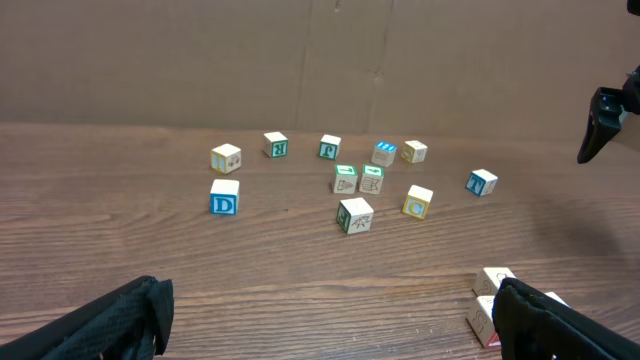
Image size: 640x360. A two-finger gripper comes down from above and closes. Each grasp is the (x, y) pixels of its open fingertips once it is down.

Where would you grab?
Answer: [[206, 171], [242, 157]]

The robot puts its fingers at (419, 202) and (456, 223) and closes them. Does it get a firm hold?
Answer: No

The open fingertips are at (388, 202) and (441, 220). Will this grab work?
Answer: Yes

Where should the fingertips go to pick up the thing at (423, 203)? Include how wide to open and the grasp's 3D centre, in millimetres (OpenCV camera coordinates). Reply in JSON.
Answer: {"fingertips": [[398, 200], [434, 213]], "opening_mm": 49, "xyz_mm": [130, 35, 443]}

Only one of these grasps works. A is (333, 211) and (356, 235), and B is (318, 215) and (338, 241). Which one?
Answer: A

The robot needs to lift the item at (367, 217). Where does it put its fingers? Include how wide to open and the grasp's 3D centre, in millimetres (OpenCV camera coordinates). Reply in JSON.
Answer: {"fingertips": [[336, 206], [374, 237]], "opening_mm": 68, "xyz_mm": [41, 48, 396]}

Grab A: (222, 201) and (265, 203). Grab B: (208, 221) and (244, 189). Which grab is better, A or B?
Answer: B

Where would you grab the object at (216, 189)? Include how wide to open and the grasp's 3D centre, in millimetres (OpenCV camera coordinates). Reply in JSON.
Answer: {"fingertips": [[203, 202], [247, 204]], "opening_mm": 51, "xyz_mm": [-114, 27, 390]}

